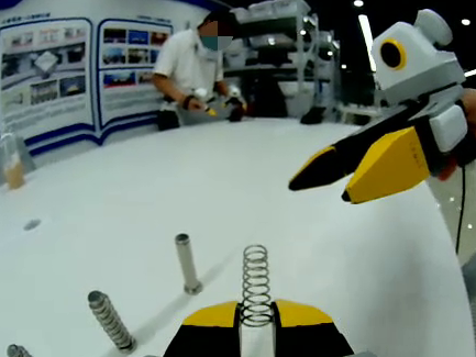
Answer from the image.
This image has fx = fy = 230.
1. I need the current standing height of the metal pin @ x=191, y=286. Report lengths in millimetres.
roughly 57 millimetres
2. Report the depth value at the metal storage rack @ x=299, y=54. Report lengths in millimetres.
roughly 1813 millimetres
